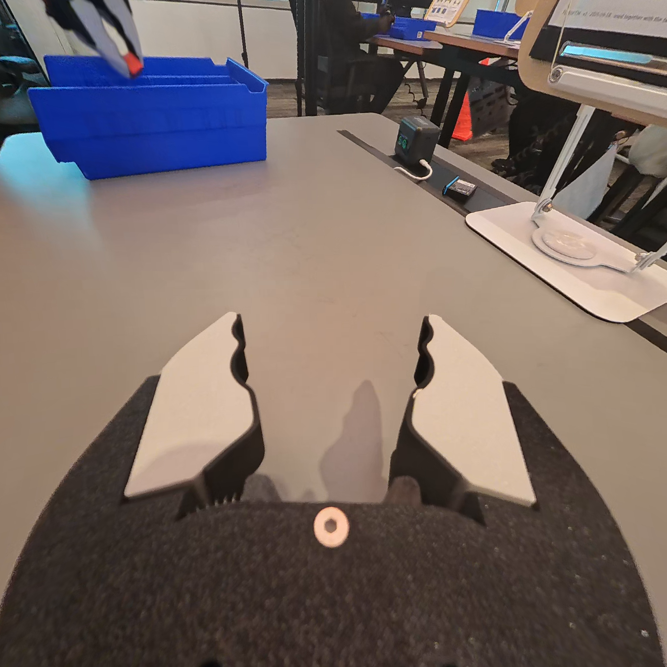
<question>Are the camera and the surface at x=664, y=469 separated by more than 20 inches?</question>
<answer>no</answer>
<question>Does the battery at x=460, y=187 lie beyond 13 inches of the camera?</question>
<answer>yes</answer>
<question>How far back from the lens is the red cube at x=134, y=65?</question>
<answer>Estimated at 16.6 inches.</answer>
